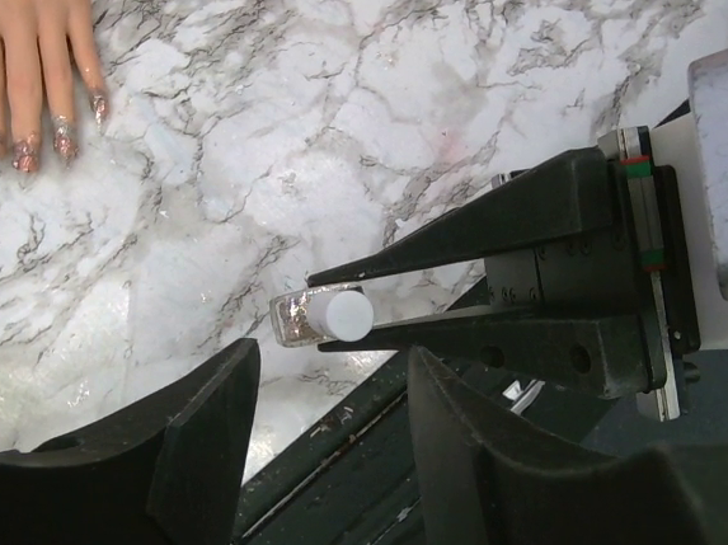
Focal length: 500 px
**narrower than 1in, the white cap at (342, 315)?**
yes

